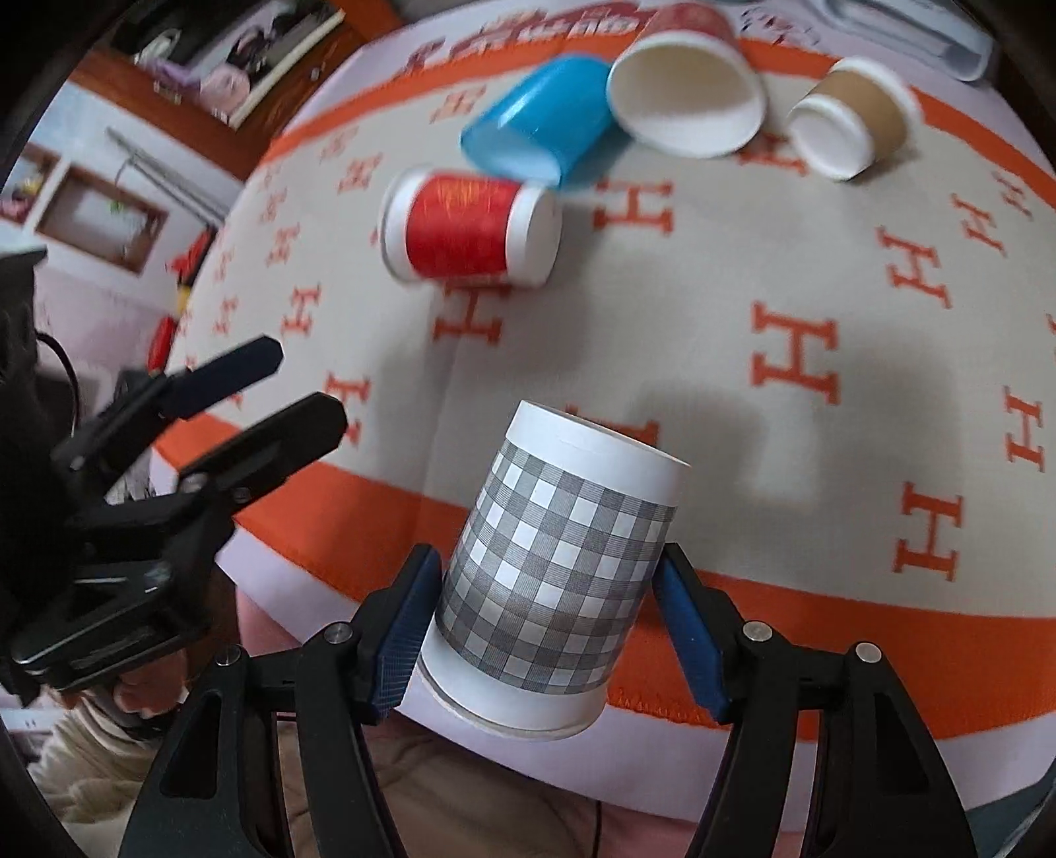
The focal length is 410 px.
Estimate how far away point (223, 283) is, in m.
0.36
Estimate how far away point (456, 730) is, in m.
0.19
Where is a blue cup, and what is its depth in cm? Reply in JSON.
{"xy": [533, 135], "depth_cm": 16.3}
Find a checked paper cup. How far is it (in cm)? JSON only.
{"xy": [559, 549], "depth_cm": 9.6}
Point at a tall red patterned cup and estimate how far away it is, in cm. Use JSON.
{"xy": [449, 224], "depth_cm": 16.3}
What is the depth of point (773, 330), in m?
0.17
